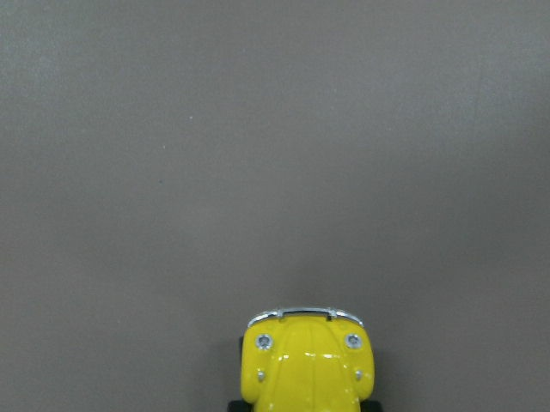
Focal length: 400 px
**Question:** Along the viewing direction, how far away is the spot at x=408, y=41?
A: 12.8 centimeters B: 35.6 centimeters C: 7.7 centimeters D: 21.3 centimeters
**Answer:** D: 21.3 centimeters

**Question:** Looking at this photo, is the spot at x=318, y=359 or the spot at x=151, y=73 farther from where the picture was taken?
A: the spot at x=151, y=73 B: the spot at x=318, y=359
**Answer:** A: the spot at x=151, y=73

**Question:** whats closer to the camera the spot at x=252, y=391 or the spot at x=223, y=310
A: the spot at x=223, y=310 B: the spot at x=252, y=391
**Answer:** B: the spot at x=252, y=391

